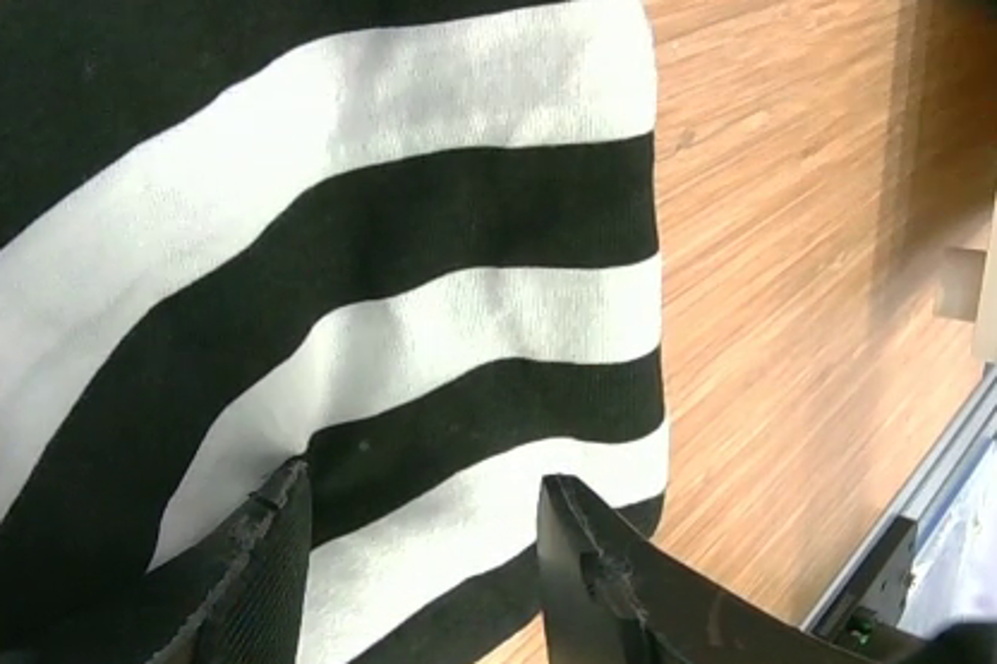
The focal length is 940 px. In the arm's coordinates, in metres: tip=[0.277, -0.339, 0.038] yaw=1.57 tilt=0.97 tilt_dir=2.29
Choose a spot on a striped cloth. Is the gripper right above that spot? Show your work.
Striped cloth: at (154, 142)
Going straight down, the gripper lands at: (413, 479)
Offset right in the image: about -0.040 m
Offset up in the image: about 0.055 m
Image right, in the arm's axes = (cos(yaw), sin(yaw)) = (cos(1.57), sin(1.57)) = (0.001, 1.000)
Image up, in the arm's axes = (-sin(yaw), cos(yaw)) = (-1.000, 0.001)
Move = offset right * image right + offset up * image up = -0.040 * (0.001, 1.000) + 0.055 * (-1.000, 0.001) = (-0.055, -0.040) m
New position = tip + move = (0.277, -0.339) + (-0.055, -0.040) = (0.222, -0.379) m
Length of the move = sqrt((-0.055)^2 + (-0.040)^2) = 0.068 m
Lined up (within 0.02 m)? 0.068 >= 0.02, so no
